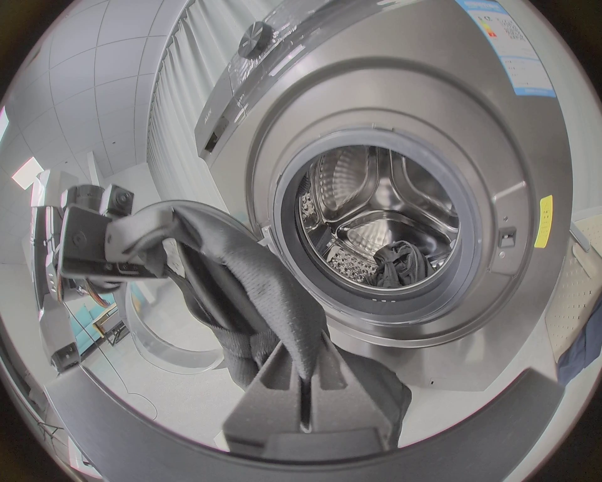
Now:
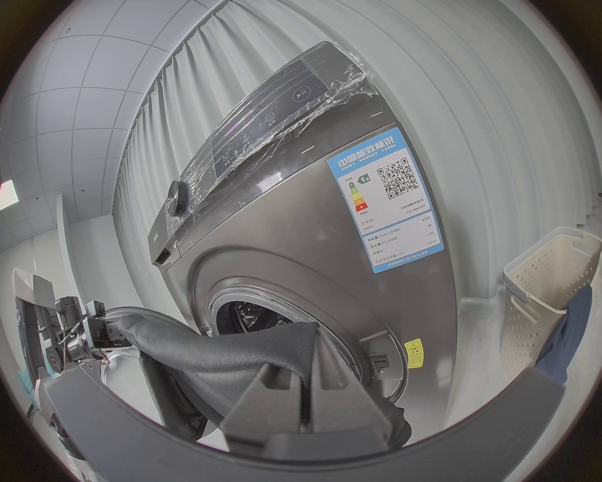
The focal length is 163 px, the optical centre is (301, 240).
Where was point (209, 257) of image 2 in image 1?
[292, 101]
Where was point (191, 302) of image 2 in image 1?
[248, 190]
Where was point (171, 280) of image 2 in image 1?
[223, 167]
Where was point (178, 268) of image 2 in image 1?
[240, 135]
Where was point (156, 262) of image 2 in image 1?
[205, 150]
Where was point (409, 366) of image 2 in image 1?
[536, 244]
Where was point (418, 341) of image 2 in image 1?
[550, 199]
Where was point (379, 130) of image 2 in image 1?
out of view
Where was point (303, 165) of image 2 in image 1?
out of view
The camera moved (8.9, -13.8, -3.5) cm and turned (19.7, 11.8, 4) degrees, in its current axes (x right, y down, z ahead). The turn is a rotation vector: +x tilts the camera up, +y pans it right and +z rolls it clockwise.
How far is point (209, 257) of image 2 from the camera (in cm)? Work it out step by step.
In image 1: (292, 101)
Lens distortion: too large to triangulate
Depth: about 24.3 cm
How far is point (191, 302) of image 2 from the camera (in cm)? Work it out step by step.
In image 1: (248, 190)
Lens distortion: too large to triangulate
Depth: about 32.5 cm
